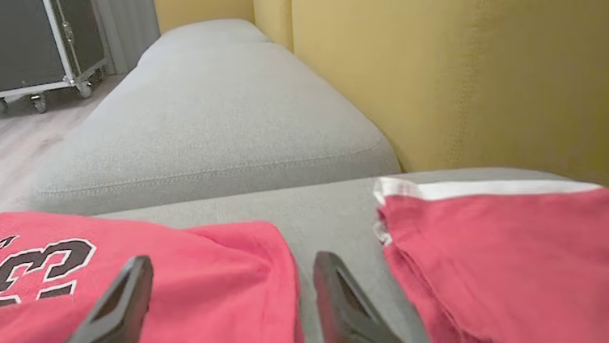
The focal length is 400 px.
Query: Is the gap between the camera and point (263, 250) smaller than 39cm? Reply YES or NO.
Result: YES
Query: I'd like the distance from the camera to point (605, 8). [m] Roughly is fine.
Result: Maybe 0.49m.
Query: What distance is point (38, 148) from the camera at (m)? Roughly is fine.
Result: Somewhere near 1.69m.
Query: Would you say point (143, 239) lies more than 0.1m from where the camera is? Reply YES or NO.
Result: YES
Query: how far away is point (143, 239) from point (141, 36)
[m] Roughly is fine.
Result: About 3.43m.
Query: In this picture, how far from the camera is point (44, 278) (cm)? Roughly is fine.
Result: Somewhere near 23cm.
